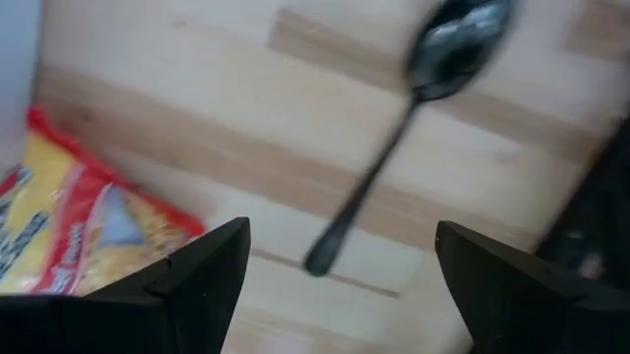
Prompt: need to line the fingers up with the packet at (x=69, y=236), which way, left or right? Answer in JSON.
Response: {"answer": "left"}

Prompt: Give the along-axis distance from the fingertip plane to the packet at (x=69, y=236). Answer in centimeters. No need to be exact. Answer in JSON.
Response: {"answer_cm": 6}

